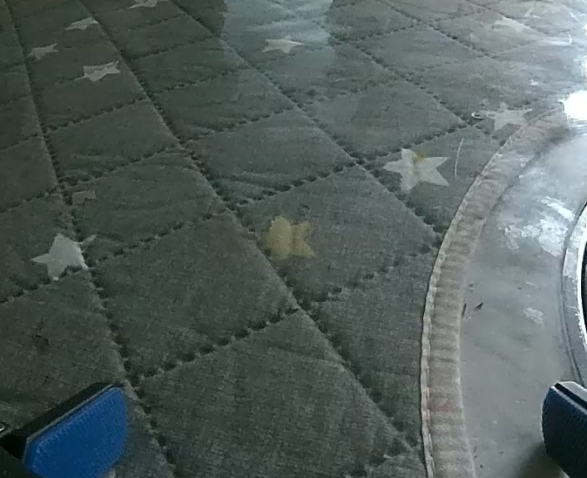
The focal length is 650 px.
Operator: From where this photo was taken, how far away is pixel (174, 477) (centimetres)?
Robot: Roughly 14.7 cm from the viewpoint.
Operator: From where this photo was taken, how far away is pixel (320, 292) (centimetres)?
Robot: Roughly 19.3 cm from the viewpoint.
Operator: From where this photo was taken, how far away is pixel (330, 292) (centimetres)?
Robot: Roughly 19.3 cm from the viewpoint.
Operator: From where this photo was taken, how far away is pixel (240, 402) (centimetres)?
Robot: Roughly 16.3 cm from the viewpoint.
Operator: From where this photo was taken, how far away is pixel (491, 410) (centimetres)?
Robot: Roughly 15.8 cm from the viewpoint.
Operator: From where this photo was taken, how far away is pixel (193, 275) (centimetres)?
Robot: Roughly 20.3 cm from the viewpoint.
